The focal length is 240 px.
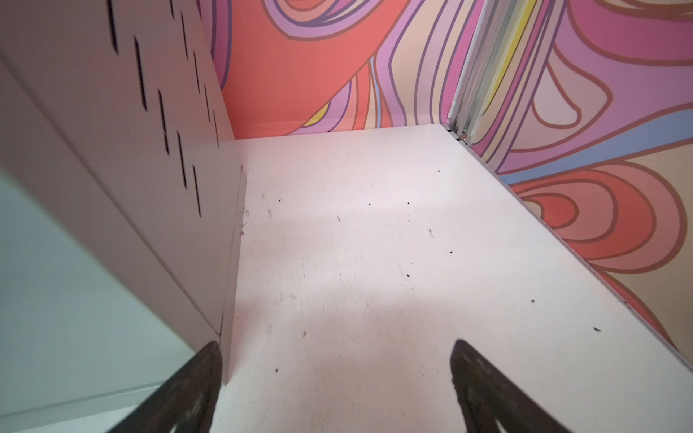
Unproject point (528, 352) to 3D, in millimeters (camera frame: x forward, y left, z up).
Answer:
(166, -135, -88)

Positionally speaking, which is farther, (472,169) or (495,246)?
(472,169)

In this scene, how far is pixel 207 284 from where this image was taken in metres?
0.144

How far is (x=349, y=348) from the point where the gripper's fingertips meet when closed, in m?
0.083

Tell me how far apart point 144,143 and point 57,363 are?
0.314 ft

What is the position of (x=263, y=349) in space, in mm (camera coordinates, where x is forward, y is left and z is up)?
(167, 47, -86)

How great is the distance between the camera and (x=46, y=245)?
64 millimetres

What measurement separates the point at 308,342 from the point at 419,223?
15.4 centimetres

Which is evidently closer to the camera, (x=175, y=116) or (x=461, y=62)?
(x=175, y=116)

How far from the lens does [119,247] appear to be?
0.079 m

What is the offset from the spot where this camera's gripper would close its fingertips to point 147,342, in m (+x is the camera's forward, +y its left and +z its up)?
(0.011, 0.079, -0.001)

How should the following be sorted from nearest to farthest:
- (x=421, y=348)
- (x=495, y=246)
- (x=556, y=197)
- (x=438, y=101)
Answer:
(x=421, y=348) < (x=495, y=246) < (x=556, y=197) < (x=438, y=101)

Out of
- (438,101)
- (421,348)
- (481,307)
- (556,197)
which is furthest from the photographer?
(438,101)

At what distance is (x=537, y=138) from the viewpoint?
31.6cm

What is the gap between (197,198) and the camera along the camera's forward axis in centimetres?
14.4

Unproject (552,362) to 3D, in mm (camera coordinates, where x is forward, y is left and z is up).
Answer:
(162, -148, -92)

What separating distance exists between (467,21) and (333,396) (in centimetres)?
46.0

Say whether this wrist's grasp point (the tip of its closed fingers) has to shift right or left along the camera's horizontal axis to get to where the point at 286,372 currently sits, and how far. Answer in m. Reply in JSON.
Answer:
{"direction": "left", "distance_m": 0.028}

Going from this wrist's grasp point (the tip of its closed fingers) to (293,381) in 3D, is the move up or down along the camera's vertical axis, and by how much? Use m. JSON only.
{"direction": "down", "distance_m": 0.048}

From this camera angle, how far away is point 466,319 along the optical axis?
0.595 ft

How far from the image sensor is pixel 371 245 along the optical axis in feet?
0.757

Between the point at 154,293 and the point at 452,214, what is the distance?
0.850ft

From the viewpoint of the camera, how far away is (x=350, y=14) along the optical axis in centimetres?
32.6

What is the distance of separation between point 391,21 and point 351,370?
397mm

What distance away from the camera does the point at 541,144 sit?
1.022 ft
